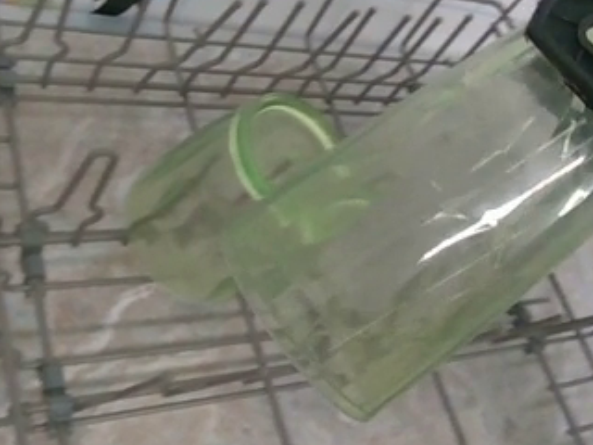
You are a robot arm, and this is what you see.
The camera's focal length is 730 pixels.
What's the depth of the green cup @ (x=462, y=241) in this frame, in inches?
It's 8.1 inches away.
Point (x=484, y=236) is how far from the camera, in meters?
Roughly 0.205 meters from the viewpoint.
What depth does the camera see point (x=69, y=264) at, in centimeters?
Somewhere near 39.2 centimeters.
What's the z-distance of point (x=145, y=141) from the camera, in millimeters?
Depth: 465 millimeters.
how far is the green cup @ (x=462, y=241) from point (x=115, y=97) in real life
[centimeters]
Looks like 33.0 centimeters.
